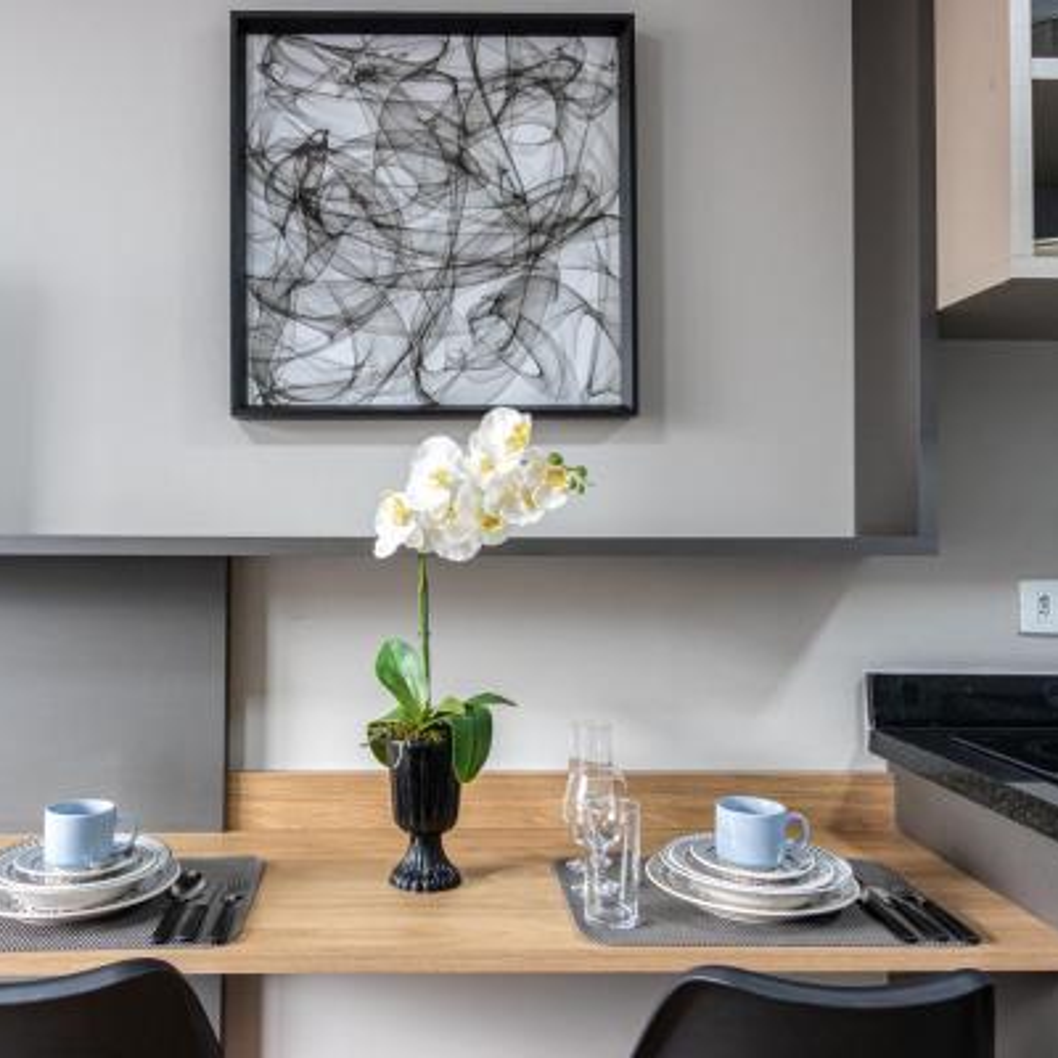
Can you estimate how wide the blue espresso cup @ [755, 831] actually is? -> Approximately 8 cm.
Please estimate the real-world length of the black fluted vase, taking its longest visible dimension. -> 18 cm end to end.
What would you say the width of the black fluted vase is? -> Somewhere near 8 cm.
